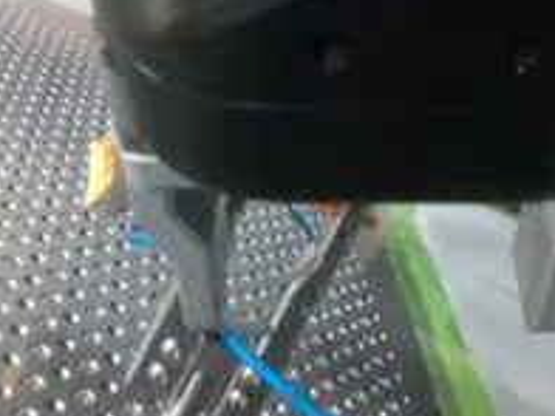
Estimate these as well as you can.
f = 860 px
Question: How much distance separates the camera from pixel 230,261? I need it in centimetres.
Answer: 50.2 centimetres

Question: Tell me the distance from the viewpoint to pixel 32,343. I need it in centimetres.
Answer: 35.8 centimetres

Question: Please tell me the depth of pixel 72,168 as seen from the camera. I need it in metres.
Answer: 0.517 metres

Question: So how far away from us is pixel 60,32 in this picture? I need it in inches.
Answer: 28.2 inches

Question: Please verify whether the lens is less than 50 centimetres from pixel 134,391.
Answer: yes

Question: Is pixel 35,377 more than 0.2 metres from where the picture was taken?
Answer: yes

